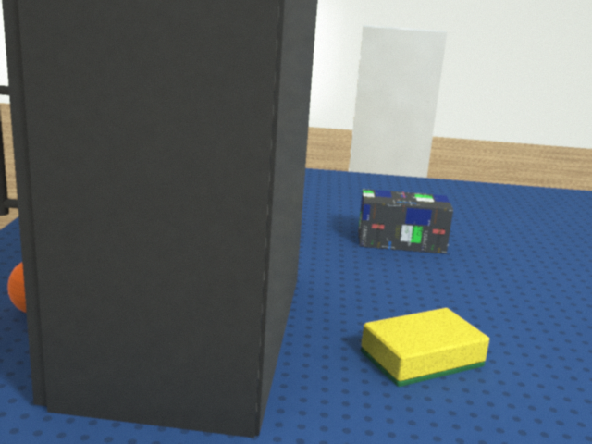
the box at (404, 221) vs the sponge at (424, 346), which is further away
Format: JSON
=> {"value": "box"}
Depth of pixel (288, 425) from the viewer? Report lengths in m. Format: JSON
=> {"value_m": 0.593}
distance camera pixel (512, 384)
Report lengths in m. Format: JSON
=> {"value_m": 0.681}
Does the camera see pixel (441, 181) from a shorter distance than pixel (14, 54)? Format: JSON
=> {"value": false}
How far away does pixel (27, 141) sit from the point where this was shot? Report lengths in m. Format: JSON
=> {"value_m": 0.509}
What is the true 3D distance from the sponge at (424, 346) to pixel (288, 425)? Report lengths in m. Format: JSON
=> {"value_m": 0.166}
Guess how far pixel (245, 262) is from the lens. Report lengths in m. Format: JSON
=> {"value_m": 0.519}
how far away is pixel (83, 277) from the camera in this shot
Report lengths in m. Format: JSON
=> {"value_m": 0.538}
